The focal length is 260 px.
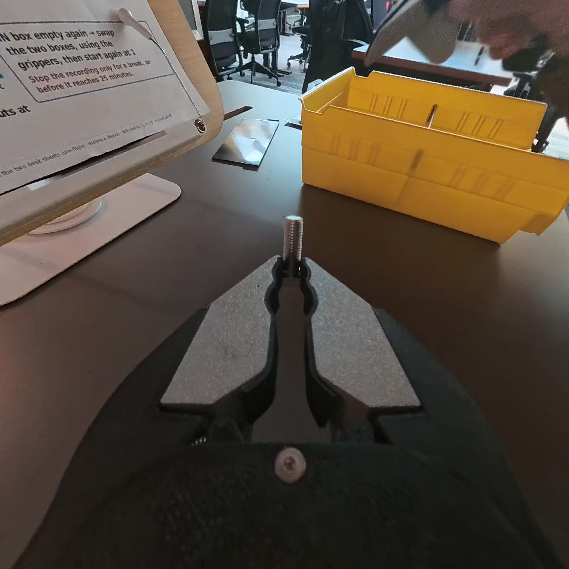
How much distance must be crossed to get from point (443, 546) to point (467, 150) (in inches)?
12.22

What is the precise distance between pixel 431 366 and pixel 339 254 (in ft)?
0.706

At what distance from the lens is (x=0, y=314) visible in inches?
8.37

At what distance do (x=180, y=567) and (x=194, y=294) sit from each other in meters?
0.209

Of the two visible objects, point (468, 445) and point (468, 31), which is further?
point (468, 31)

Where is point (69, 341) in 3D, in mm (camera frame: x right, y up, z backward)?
(-161, -42, -201)

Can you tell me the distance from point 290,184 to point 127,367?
295 millimetres

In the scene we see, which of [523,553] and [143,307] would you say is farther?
[143,307]

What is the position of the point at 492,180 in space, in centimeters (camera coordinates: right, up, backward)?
(21.1, 10.6, -25.6)

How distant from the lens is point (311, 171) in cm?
34.7

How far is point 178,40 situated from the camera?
0.255 meters

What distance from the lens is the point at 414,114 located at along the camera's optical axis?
1.333ft

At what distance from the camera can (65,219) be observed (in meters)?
0.277

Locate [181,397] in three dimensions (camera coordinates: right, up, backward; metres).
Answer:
(-0.026, -0.028, -0.067)

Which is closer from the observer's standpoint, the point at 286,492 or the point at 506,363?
the point at 286,492

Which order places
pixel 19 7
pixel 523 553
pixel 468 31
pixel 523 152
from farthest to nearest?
pixel 468 31 > pixel 523 152 > pixel 19 7 > pixel 523 553

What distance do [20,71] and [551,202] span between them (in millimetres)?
436

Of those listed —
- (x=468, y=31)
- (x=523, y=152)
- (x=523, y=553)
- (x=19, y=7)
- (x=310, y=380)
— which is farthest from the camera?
(x=468, y=31)

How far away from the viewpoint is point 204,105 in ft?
0.886

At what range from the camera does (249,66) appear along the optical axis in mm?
3224

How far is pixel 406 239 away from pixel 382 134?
0.384ft

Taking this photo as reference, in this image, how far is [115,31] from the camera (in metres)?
0.211

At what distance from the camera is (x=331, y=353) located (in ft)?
0.255
